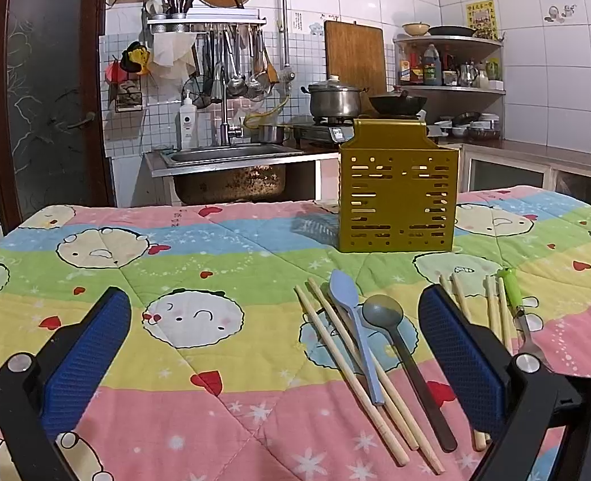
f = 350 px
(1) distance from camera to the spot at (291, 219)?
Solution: Approx. 0.54 meters.
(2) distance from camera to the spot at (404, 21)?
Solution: Approx. 1.96 meters.
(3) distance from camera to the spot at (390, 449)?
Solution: Approx. 0.17 meters.
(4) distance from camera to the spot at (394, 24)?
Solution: Approx. 1.93 meters.
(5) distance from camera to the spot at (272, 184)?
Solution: Approx. 1.35 meters.
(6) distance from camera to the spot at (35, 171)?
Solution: Approx. 1.34 meters.
